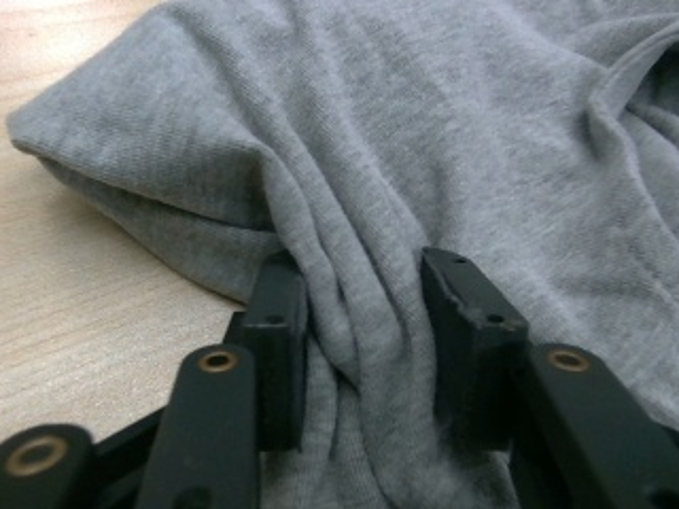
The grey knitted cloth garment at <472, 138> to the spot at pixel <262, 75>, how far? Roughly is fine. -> approx. 0.05 m
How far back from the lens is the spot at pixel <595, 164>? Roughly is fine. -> approx. 0.13 m
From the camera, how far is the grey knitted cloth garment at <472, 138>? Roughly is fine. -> approx. 0.12 m
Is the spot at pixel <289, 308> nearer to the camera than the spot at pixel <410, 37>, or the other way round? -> the spot at pixel <289, 308>
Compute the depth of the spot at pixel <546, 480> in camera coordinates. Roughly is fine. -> approx. 0.06 m
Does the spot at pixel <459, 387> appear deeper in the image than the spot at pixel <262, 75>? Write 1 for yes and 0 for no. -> 0
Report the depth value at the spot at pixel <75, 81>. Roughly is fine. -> approx. 0.09 m
